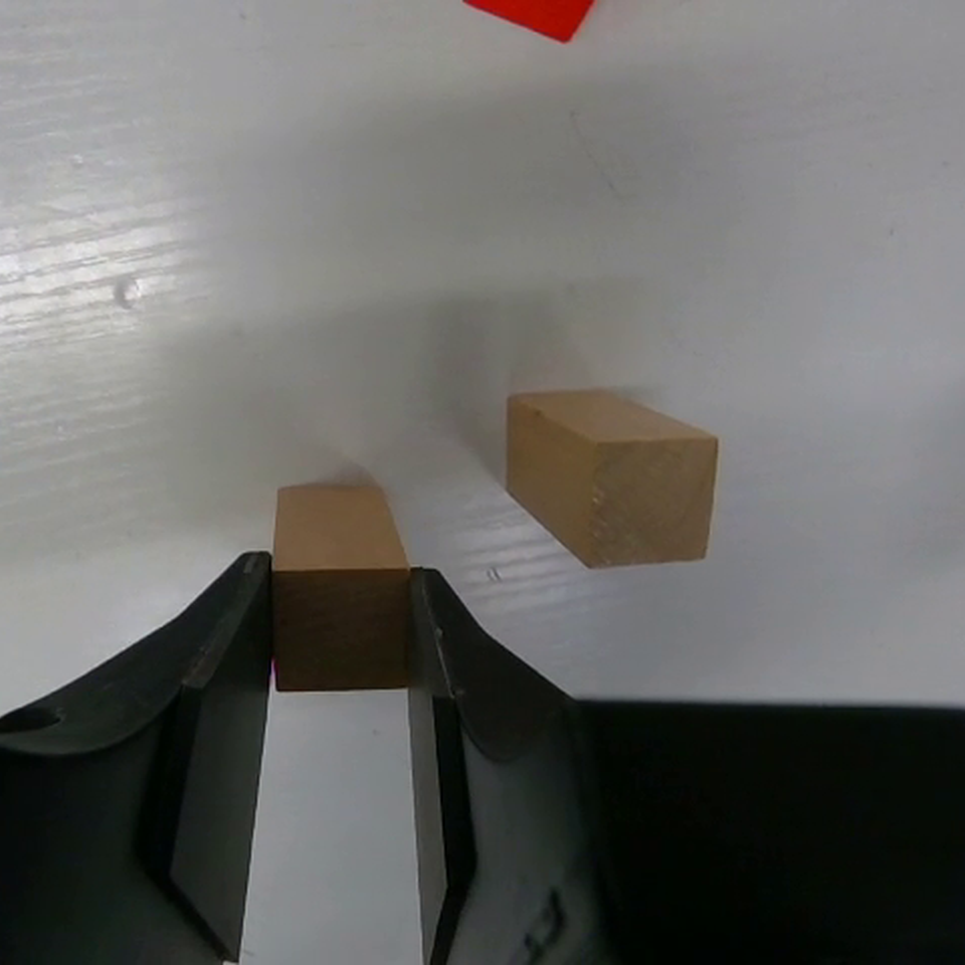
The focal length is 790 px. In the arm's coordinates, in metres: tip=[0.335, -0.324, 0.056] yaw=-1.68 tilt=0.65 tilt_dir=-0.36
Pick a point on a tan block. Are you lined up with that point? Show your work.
Tan block: at (342, 622)
Going straight down, the gripper lands at: (339, 577)
Offset right in the image: about -0.002 m
Offset up in the image: about -0.003 m
Image right, in the arm's axes = (cos(yaw), sin(yaw)) = (cos(-1.68), sin(-1.68)) = (-0.109, -0.994)
Image up, in the arm's axes = (-sin(yaw), cos(yaw)) = (0.994, -0.109)
Move = offset right * image right + offset up * image up = -0.002 * (-0.109, -0.994) + (-0.003) * (0.994, -0.109) = (-0.003, 0.002) m
New position = tip + move = (0.335, -0.324) + (-0.003, 0.002) = (0.332, -0.322) m
Length of the move = sqrt((-0.003)^2 + 0.002^2) = 0.004 m
Lined up (within 0.02 m)? 0.004 < 0.02, so yes
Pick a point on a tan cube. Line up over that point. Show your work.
Tan cube: at (610, 473)
Going straight down, the gripper lands at: (339, 577)
Offset right in the image: about 0.047 m
Offset up in the image: about 0.021 m
Image right, in the arm's axes = (cos(yaw), sin(yaw)) = (cos(-1.68), sin(-1.68)) = (-0.109, -0.994)
Image up, in the arm's axes = (-sin(yaw), cos(yaw)) = (0.994, -0.109)
Move = offset right * image right + offset up * image up = 0.047 * (-0.109, -0.994) + 0.021 * (0.994, -0.109) = (0.016, -0.049) m
New position = tip + move = (0.335, -0.324) + (0.016, -0.049) = (0.351, -0.373) m
Length of the move = sqrt(0.016^2 + (-0.049)^2) = 0.052 m
Lined up before the move (within 0.02 m)? 0.052 >= 0.02, so no
